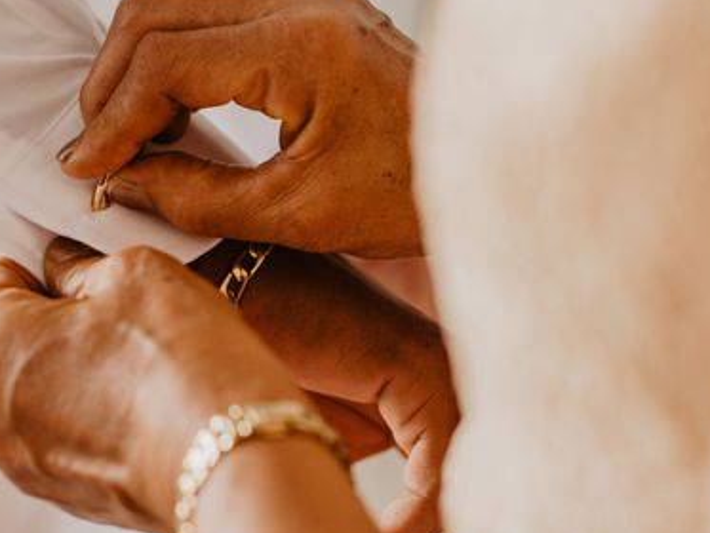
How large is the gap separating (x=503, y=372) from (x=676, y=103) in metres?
0.11

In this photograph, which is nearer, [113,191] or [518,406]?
[518,406]

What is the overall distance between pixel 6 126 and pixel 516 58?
40 cm

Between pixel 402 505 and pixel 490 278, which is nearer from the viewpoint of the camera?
pixel 490 278

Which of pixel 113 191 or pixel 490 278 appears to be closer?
pixel 490 278

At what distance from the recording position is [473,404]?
19.2 inches

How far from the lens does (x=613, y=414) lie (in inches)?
16.4

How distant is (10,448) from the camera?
0.60m

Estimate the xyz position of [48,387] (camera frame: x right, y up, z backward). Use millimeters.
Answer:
(-125, -49, -584)

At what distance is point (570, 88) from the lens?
412 mm

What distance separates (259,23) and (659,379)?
0.37 meters

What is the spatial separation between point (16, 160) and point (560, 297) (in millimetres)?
401

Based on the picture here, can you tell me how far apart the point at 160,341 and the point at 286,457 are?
3.7 inches

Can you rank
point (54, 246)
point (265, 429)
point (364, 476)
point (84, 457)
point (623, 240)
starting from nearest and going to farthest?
point (623, 240)
point (265, 429)
point (84, 457)
point (54, 246)
point (364, 476)

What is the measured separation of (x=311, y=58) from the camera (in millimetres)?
726

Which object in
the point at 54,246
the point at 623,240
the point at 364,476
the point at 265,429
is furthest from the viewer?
the point at 364,476

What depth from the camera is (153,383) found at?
20.8 inches

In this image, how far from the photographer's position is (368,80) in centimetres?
74

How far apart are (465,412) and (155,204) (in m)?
0.29

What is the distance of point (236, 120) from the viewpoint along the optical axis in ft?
3.36

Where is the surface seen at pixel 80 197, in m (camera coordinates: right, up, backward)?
(-0.14, 0.04, -0.74)

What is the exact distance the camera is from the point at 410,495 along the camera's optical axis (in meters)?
0.83

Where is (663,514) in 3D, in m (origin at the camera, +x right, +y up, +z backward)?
(0.08, -0.07, -0.40)
